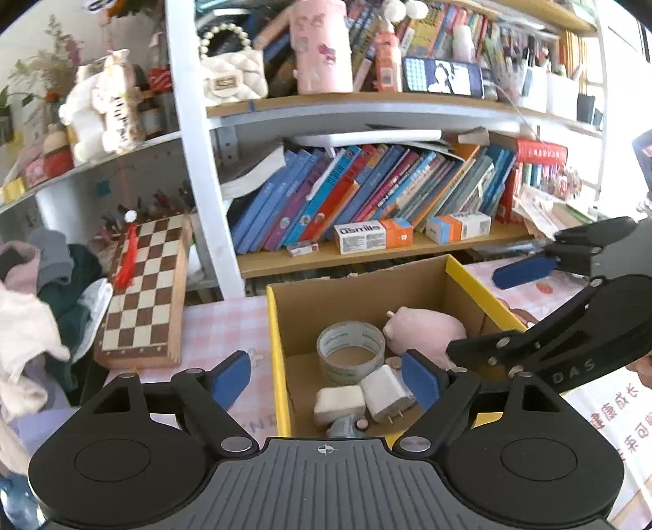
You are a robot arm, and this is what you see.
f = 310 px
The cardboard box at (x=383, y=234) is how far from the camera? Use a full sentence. From the lens, the cardboard box at (x=383, y=234) is about 55 cm away.
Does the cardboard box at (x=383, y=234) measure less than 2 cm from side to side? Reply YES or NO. NO.
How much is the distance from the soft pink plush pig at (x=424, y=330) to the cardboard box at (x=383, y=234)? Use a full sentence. The distance from the soft pink plush pig at (x=424, y=330) to the cardboard box at (x=383, y=234) is 26 cm.
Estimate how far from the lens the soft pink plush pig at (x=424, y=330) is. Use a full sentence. The distance from the camera to the soft pink plush pig at (x=424, y=330) is 33 cm.
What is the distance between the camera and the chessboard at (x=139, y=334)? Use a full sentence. The chessboard at (x=139, y=334) lies at roughly 37 cm from the camera.
